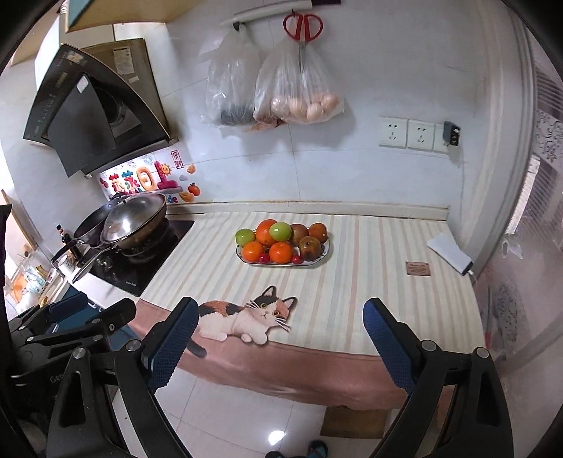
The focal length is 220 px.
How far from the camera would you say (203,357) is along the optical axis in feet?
1.41

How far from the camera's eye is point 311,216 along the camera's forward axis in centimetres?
76.2

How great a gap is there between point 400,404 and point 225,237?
74.2cm

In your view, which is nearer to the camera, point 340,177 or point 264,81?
point 264,81

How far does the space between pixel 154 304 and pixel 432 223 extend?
950 mm

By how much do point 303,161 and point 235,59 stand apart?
1.243 ft

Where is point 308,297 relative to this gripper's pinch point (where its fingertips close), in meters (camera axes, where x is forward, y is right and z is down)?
(0.386, 0.070, 0.104)

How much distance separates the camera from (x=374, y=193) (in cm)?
66.4

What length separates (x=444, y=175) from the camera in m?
0.53

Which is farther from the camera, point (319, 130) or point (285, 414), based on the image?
point (285, 414)

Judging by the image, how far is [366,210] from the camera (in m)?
0.70

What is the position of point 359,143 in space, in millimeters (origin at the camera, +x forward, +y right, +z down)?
(568, 234, -281)

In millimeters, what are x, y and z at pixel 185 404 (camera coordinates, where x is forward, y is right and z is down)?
(920, -559, 980)

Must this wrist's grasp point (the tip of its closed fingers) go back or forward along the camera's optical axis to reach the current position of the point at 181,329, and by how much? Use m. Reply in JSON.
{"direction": "back", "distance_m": 0.033}

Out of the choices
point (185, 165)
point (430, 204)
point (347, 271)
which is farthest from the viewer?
point (185, 165)

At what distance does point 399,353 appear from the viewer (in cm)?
7.4

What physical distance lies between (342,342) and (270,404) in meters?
0.84

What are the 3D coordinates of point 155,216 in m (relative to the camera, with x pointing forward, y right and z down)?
(0.678, -0.437, -0.080)

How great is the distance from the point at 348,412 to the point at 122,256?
1190mm

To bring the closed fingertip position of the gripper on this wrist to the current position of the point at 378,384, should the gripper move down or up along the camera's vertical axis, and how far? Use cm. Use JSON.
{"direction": "down", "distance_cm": 24.6}

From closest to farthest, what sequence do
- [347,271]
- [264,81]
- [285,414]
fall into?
[264,81] < [347,271] < [285,414]

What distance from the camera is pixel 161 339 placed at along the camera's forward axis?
0.262 ft

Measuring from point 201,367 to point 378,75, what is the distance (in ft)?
2.97

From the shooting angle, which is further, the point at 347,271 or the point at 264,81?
the point at 347,271

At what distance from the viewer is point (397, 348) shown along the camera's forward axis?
0.252ft

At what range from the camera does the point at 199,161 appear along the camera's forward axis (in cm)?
75.2

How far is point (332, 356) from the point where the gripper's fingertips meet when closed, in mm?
348
